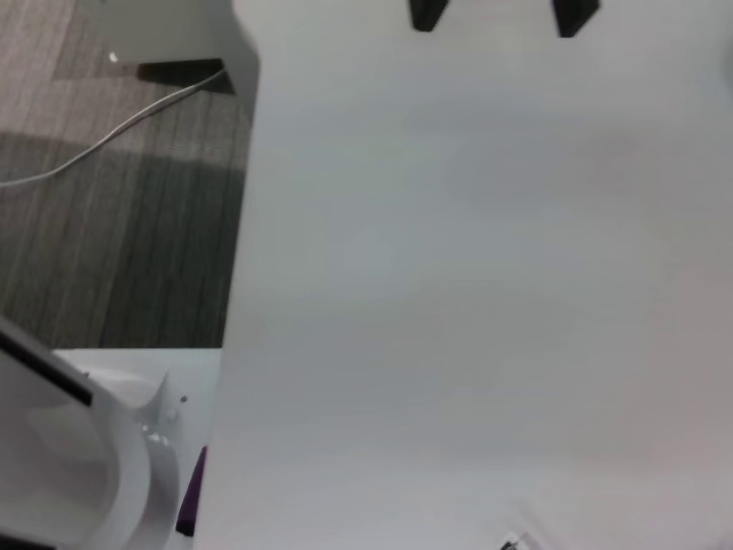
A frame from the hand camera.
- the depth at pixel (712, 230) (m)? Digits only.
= 0.34
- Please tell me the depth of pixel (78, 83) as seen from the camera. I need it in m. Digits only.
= 1.54
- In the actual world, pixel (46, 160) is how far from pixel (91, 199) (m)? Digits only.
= 0.16
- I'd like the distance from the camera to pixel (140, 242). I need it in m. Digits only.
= 1.32
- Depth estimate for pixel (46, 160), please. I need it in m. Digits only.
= 1.45
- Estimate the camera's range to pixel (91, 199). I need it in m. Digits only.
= 1.39
